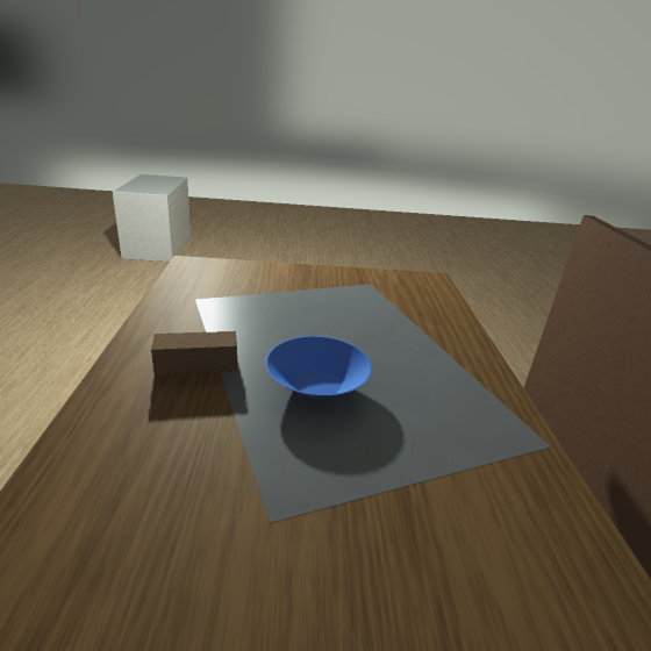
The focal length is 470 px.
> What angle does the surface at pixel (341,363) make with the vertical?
49°
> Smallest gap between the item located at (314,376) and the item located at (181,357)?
3.9 cm
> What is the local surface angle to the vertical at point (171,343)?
88°
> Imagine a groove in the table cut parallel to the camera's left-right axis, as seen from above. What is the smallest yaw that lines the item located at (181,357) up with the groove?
12°
